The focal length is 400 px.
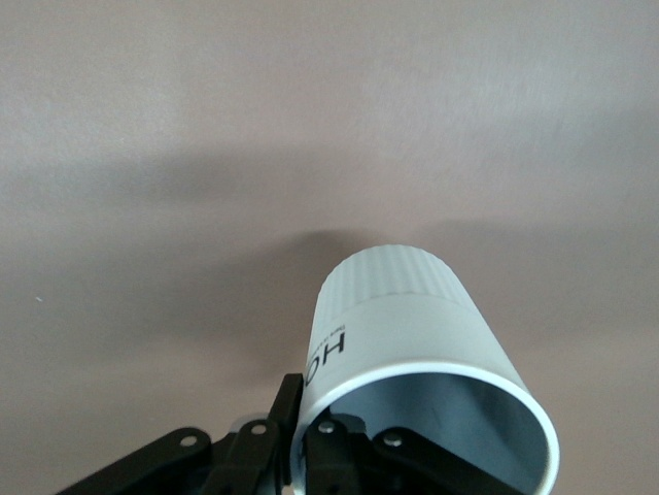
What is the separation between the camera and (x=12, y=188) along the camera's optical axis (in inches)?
10.45

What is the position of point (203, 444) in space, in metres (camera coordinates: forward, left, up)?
(0.108, 0.035, -0.054)

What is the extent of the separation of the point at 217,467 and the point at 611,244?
28.5 cm

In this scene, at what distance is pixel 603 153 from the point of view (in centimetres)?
25.4

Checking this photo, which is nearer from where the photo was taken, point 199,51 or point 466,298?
point 466,298

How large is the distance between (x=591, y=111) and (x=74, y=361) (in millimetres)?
402

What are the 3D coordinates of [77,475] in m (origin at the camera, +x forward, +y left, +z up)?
(0.331, 0.213, -0.190)

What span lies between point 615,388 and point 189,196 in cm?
34.1

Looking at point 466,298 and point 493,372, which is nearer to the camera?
point 493,372

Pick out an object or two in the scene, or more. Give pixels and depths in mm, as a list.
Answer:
- off-white cup [401, 320]: 127 mm

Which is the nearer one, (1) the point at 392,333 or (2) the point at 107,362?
(1) the point at 392,333

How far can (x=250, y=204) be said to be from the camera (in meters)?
0.269

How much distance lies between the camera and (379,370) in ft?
0.353

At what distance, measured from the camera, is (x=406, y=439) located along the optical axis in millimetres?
107

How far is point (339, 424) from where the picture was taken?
0.119m

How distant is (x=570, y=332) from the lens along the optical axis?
28.7 centimetres

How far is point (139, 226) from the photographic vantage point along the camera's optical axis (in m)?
0.275

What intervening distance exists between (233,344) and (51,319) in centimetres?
13.5
